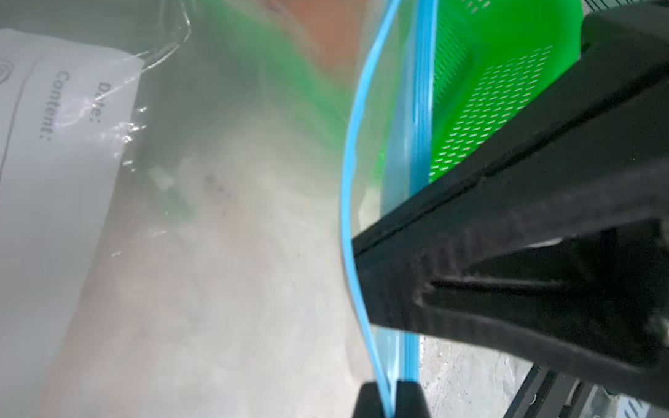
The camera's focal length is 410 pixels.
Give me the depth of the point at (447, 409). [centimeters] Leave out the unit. 31.1
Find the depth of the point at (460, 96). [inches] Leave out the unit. 13.7
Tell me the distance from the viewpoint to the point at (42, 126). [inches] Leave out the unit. 5.9
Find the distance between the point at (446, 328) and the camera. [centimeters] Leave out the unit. 9.0
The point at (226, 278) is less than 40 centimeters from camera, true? Yes.
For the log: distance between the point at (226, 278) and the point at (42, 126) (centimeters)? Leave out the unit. 13.9
